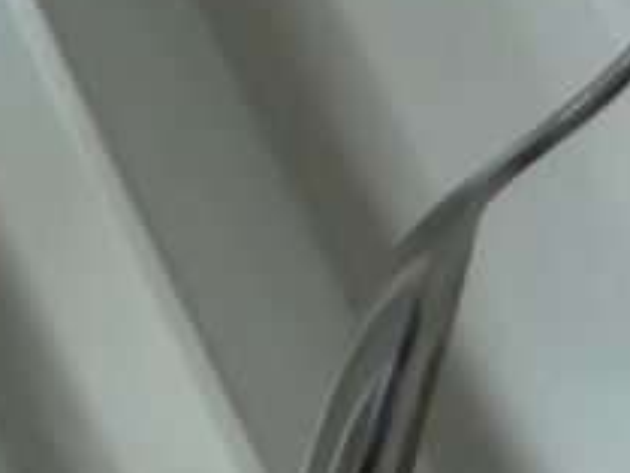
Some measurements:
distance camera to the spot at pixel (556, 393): 20.0cm.
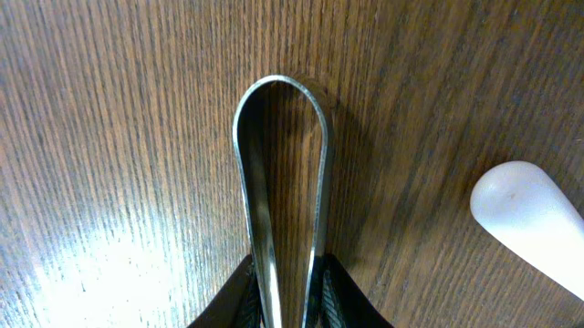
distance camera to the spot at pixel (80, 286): 9.9cm.
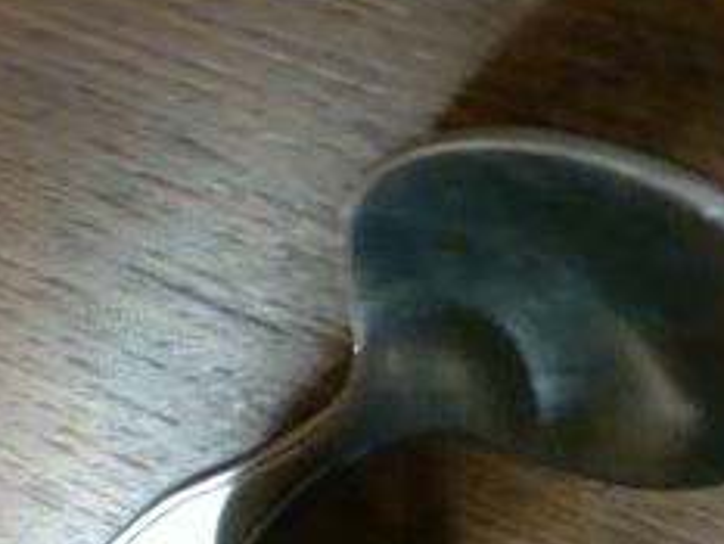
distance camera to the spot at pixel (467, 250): 6.8cm.
